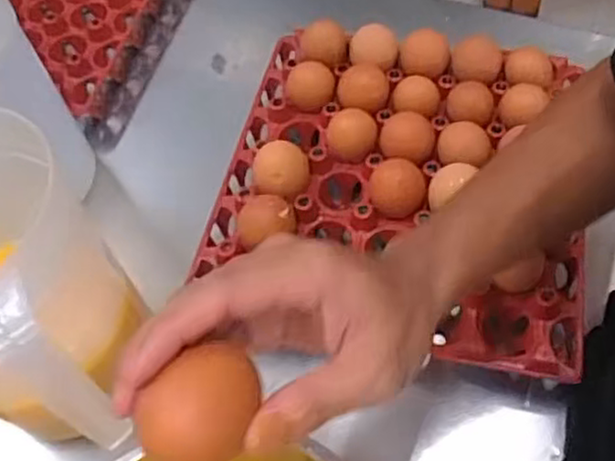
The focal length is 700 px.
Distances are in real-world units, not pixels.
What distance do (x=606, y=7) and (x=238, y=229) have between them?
1.683 metres

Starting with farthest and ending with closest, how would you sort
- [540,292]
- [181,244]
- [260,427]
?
[181,244], [540,292], [260,427]

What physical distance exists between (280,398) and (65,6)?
0.565 metres

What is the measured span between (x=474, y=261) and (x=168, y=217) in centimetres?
35.7

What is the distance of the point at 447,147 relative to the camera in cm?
55.4

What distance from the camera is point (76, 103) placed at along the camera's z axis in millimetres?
672

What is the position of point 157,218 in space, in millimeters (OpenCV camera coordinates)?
(-130, -14, 642)

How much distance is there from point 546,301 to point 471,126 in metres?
0.149

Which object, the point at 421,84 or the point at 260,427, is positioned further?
the point at 421,84

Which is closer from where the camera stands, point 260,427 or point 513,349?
point 260,427

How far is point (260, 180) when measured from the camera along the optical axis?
0.544 metres

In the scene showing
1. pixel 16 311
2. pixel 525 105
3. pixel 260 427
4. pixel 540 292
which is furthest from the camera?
pixel 525 105

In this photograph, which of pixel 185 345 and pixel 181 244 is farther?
pixel 181 244

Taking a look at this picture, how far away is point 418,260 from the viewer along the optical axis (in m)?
0.340

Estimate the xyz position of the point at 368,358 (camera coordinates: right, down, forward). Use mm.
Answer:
(25, 50, 290)

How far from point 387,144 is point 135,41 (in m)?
0.314

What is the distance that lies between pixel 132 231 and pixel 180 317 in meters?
0.377

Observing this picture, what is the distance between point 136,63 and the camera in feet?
2.365

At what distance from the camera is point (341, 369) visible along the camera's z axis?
0.942ft

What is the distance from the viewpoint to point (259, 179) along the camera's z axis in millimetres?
544

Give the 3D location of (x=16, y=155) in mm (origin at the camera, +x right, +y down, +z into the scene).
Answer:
(-173, -47, 441)

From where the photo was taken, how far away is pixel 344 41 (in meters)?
0.623

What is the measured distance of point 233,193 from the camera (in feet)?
1.939
